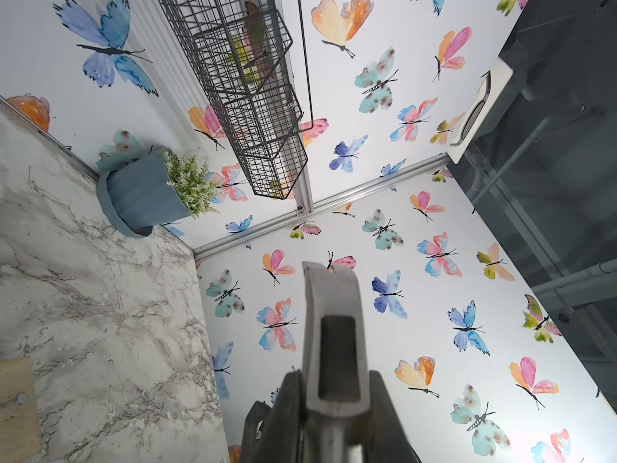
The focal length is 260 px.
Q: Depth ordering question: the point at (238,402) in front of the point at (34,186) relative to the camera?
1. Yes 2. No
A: 2
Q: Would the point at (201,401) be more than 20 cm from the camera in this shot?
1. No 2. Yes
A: 2
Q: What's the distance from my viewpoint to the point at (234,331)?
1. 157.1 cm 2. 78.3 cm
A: 2
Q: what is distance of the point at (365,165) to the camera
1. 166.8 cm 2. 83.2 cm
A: 2
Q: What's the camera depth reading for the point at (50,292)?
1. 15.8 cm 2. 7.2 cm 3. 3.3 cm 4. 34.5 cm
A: 4
